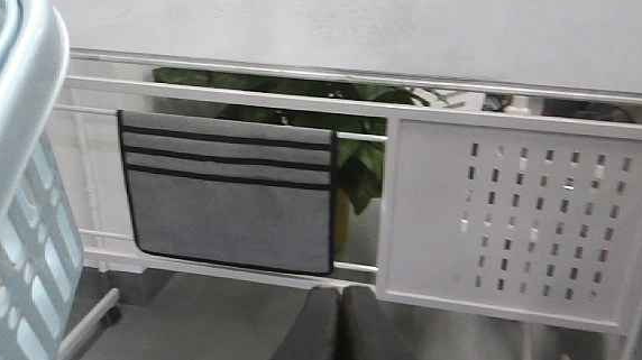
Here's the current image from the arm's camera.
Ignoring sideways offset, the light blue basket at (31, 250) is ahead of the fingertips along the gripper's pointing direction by 9.3 cm.
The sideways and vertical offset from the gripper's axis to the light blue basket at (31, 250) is 11.6 cm left and 2.8 cm down.
